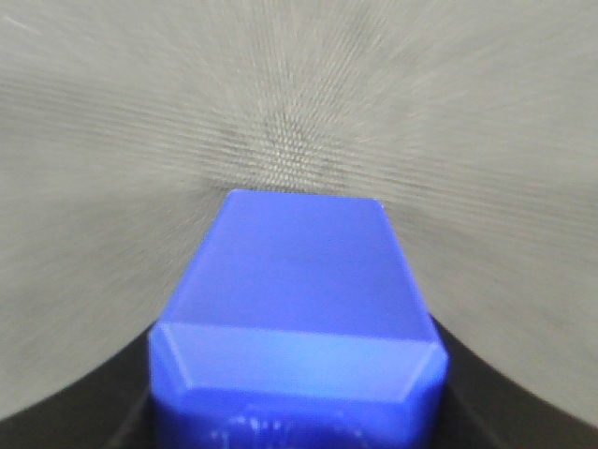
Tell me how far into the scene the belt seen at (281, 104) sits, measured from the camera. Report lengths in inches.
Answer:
6 inches
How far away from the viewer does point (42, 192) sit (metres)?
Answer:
0.18 metres
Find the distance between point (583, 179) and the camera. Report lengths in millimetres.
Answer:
158 millimetres
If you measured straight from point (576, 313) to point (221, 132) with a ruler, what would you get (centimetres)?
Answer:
14 centimetres
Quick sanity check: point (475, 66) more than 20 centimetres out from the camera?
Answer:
nope
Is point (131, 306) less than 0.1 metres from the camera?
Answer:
nope
